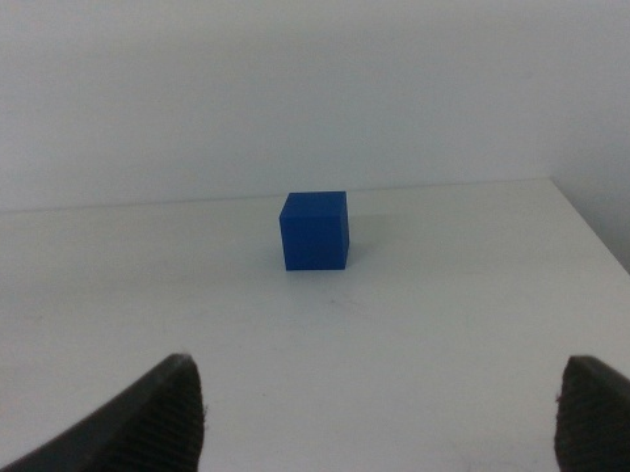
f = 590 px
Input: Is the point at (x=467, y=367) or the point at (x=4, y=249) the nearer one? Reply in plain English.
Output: When the point at (x=467, y=367) and the point at (x=4, y=249) are compared by distance to the camera, the closer is the point at (x=467, y=367).
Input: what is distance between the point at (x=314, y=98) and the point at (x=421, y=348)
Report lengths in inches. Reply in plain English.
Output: The segment joining the point at (x=314, y=98) and the point at (x=421, y=348) has a length of 12.7in.
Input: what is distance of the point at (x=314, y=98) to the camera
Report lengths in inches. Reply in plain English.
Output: The point at (x=314, y=98) appears at a camera distance of 24.3in.
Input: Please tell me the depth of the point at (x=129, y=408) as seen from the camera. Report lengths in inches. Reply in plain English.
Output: The distance between the camera and the point at (x=129, y=408) comes out to 3.6in.
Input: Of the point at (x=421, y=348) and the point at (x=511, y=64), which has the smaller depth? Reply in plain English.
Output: Of the point at (x=421, y=348) and the point at (x=511, y=64), the one in front from the camera's view is the point at (x=421, y=348).
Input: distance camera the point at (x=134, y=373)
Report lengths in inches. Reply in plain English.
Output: The depth of the point at (x=134, y=373) is 15.6in.
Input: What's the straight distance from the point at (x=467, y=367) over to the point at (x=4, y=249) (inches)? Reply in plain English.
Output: From the point at (x=467, y=367) to the point at (x=4, y=249) it is 18.3in.
